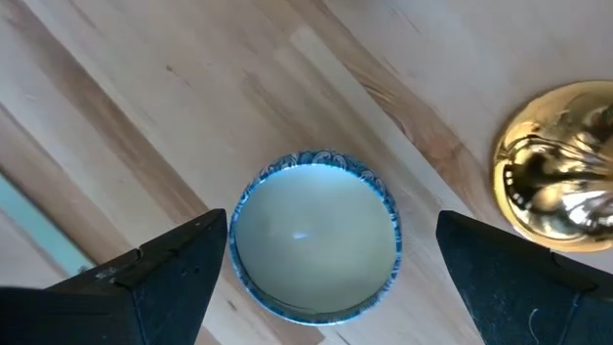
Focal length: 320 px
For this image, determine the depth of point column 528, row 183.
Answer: approx. 0.120 meters
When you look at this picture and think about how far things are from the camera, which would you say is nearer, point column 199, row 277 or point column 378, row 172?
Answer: point column 199, row 277
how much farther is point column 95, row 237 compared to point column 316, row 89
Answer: approx. 0.023 meters
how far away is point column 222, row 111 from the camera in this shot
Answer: approx. 0.140 meters
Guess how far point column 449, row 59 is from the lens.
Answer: approx. 0.126 meters
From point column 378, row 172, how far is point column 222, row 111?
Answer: approx. 0.073 meters
